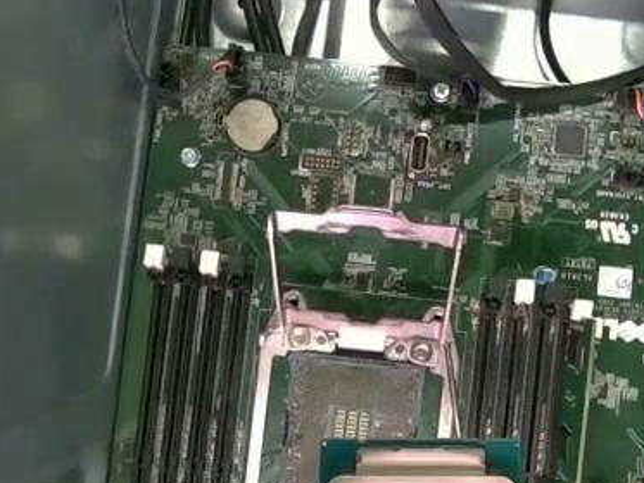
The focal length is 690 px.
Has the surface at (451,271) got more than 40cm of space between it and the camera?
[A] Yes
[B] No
B
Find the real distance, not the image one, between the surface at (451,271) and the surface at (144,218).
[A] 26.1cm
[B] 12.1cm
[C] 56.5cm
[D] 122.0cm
B
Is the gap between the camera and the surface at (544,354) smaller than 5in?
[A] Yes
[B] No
B
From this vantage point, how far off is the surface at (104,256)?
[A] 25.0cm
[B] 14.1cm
A
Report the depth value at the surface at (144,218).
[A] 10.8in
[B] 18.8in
A
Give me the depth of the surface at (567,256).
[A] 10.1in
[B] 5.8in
A
